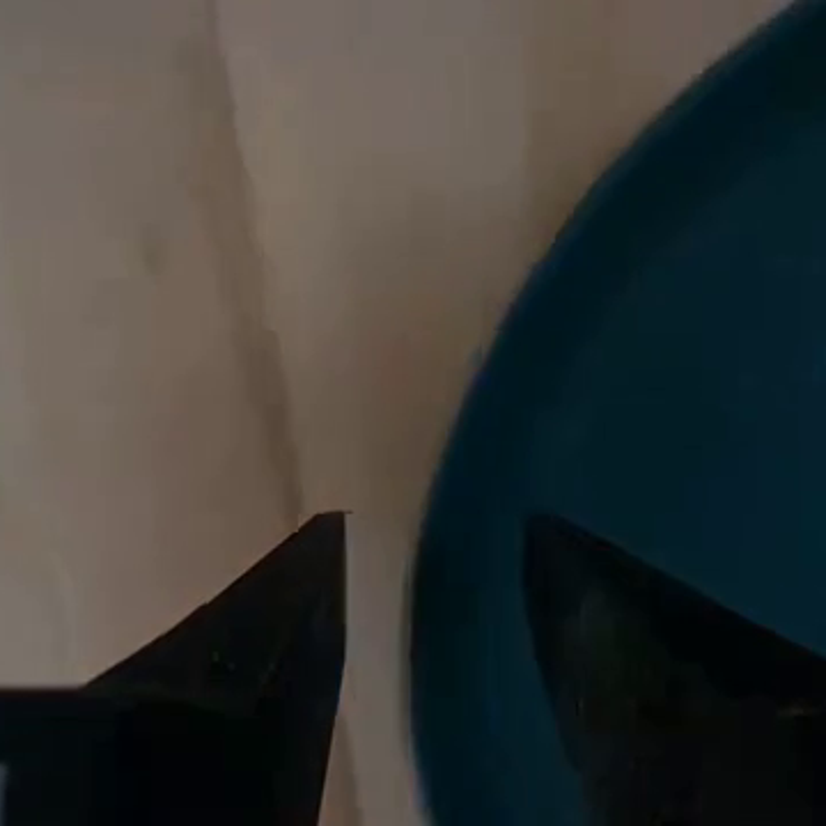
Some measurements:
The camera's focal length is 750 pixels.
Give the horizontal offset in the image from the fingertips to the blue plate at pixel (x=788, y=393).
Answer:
right: 5.6 cm
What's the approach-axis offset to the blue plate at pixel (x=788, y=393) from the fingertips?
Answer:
1.8 cm
